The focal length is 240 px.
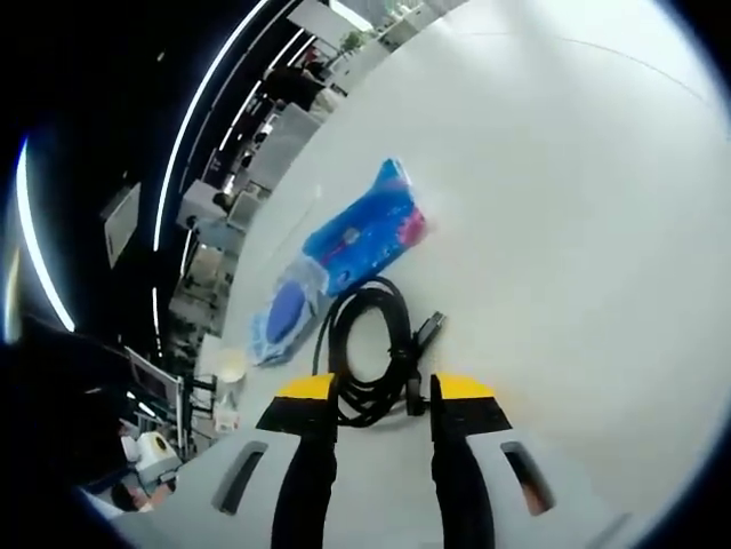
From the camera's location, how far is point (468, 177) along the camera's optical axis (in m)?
0.171

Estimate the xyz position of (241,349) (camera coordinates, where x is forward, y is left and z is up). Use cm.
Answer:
(48.4, 33.1, -19.7)

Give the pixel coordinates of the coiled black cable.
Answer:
[371, 355]

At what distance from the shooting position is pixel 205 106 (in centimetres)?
322.1

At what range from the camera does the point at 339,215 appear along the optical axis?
0.765ft

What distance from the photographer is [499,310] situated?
120 mm

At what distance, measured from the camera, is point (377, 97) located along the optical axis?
44.3 centimetres

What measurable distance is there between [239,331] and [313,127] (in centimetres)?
94.6

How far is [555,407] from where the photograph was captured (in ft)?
0.247

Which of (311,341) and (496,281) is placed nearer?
(496,281)

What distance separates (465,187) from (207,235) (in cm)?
384.4

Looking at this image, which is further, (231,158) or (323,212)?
(231,158)

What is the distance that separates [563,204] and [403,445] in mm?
178

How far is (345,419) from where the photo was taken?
0.147 meters

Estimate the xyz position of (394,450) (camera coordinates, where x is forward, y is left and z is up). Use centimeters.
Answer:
(12.7, -1.0, -12.2)

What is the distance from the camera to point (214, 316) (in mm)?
4488

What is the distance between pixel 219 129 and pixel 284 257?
19.012ft

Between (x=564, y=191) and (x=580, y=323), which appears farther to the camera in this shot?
(x=564, y=191)
